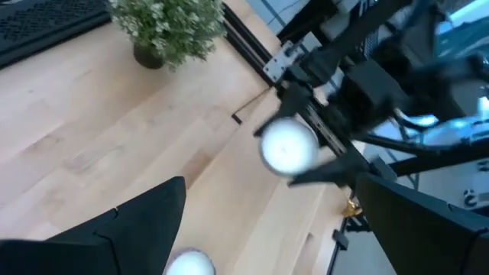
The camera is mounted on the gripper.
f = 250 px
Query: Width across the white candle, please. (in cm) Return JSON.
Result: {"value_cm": 6.0}
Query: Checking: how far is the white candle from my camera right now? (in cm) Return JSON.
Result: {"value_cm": 25.5}
